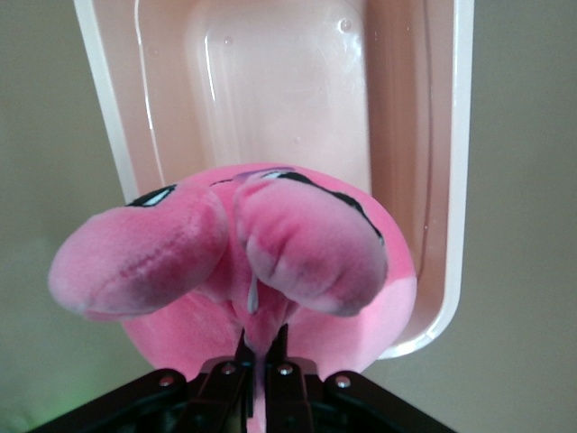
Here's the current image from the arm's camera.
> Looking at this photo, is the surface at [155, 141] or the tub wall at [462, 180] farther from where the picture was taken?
The surface at [155, 141].
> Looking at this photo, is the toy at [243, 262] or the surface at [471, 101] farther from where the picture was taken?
The surface at [471, 101].
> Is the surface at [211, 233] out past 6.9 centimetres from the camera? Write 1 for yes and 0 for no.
1
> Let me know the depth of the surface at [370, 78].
Roughly 34.1 centimetres.
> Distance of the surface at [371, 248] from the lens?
Roughly 11.4 centimetres.
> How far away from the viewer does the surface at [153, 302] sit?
Roughly 11.2 centimetres.
